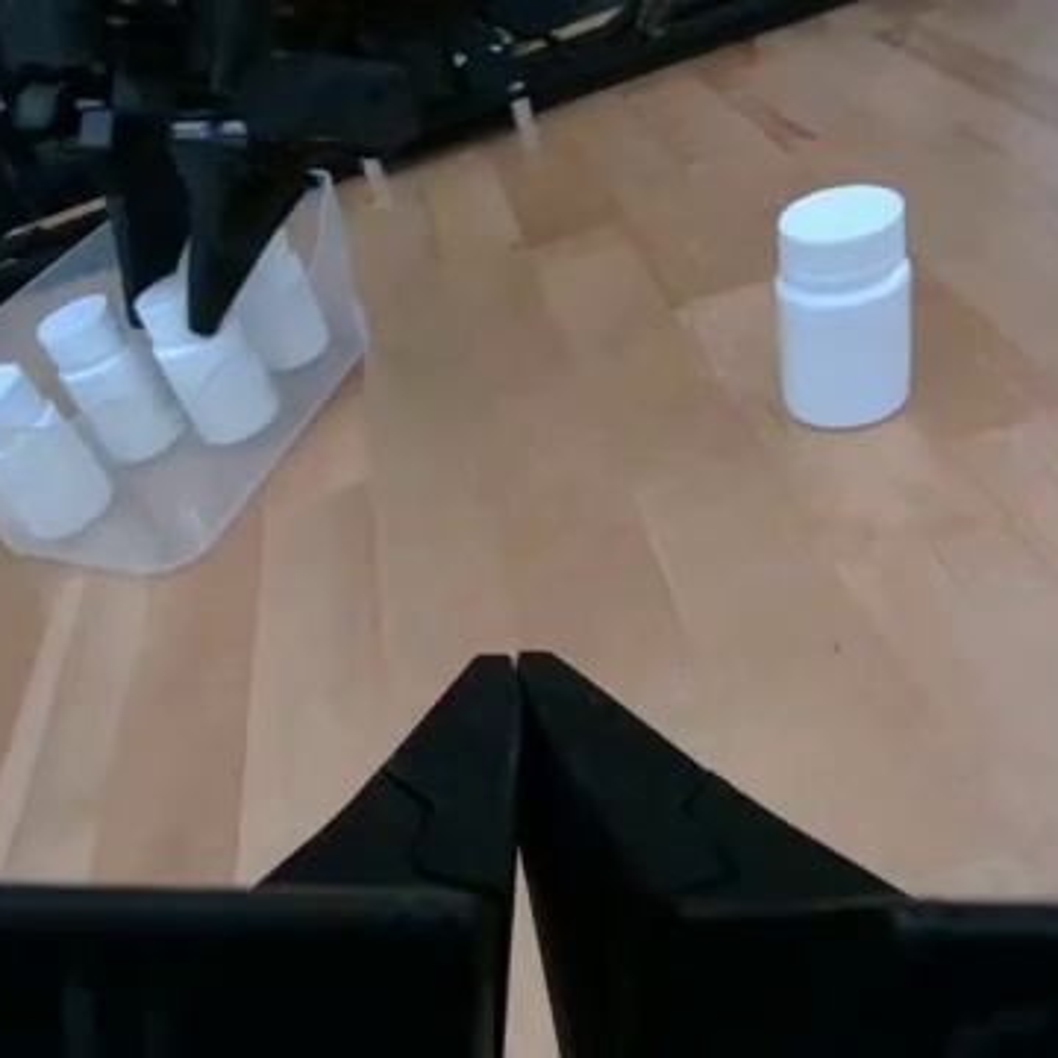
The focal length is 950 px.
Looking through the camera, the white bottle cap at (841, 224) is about 28.7 cm away.
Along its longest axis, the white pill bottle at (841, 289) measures 7.7 cm.
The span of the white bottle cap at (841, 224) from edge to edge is 3.5 cm.
